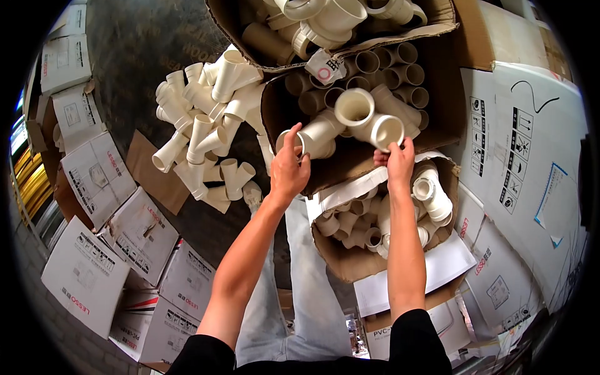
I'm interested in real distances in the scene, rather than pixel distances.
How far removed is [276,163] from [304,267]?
1.066 ft

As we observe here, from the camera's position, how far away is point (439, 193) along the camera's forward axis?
43.7cm

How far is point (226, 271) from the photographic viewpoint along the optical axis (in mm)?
303

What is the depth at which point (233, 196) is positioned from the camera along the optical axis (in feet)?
2.95

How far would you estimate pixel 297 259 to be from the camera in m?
0.57

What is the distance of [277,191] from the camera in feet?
1.28

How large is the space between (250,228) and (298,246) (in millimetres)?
292

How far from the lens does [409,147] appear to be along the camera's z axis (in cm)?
36.8

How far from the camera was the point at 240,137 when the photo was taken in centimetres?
80.5

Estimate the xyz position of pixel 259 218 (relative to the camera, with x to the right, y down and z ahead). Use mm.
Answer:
(-82, 68, 368)

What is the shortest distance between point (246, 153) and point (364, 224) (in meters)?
0.62

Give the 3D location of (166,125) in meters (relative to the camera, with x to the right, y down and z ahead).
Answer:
(-0.668, -0.289, 0.748)

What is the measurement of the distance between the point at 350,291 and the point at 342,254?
0.567 feet

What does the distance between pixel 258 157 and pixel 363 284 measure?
28.63 inches

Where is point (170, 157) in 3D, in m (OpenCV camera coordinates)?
(-0.537, -0.110, 0.652)

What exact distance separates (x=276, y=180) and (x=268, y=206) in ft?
0.19

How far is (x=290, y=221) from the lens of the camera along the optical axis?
0.74 metres

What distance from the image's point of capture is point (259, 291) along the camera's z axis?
497 mm
